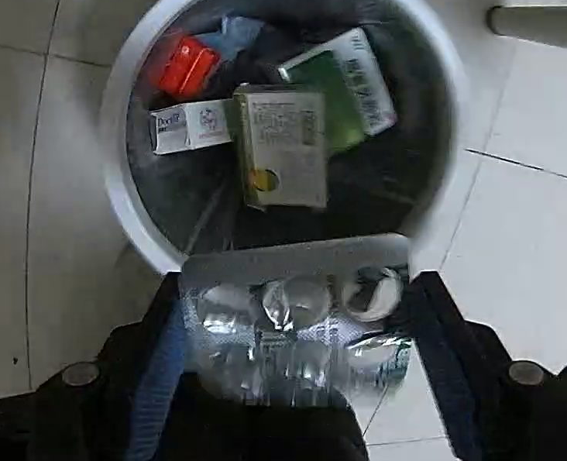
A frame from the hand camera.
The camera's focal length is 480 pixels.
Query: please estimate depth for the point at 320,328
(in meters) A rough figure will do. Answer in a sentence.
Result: The point at 320,328 has a depth from the camera of 0.12 meters.
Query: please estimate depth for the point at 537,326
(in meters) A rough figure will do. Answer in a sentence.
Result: The point at 537,326 has a depth from the camera of 0.81 meters.
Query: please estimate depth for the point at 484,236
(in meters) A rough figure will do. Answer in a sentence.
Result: The point at 484,236 has a depth from the camera of 0.69 meters.
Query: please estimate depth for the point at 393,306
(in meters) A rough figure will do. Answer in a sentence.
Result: The point at 393,306 has a depth from the camera of 0.12 meters.
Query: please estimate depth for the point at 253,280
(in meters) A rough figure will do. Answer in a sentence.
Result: The point at 253,280 has a depth from the camera of 0.12 meters.
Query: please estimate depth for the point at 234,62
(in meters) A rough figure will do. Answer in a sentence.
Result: The point at 234,62 has a depth from the camera of 0.41 meters.
